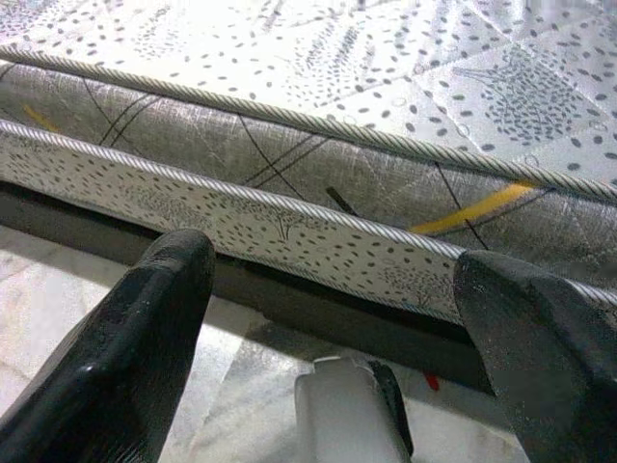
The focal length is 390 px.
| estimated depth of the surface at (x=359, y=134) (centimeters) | 25 |
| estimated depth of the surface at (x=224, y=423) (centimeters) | 56 |
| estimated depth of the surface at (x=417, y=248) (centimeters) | 29 |
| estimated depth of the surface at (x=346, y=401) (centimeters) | 26 |
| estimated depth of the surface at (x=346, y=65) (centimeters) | 29 |
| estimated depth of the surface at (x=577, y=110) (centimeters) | 26 |
